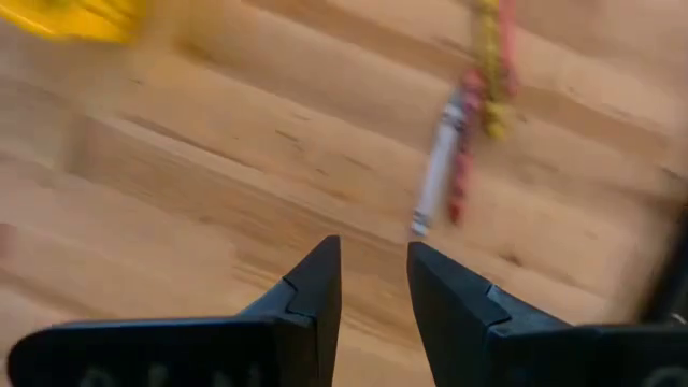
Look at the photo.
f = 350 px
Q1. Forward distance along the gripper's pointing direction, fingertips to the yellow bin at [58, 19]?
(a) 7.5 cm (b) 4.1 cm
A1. (a) 7.5 cm

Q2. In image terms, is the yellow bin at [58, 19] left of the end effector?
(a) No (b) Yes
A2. (b) Yes

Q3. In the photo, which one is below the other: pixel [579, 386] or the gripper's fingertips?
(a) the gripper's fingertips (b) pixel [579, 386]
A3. (b) pixel [579, 386]

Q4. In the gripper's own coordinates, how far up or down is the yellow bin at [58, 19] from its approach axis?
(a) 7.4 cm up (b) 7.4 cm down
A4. (a) 7.4 cm up

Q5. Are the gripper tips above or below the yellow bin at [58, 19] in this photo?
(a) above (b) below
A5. (b) below

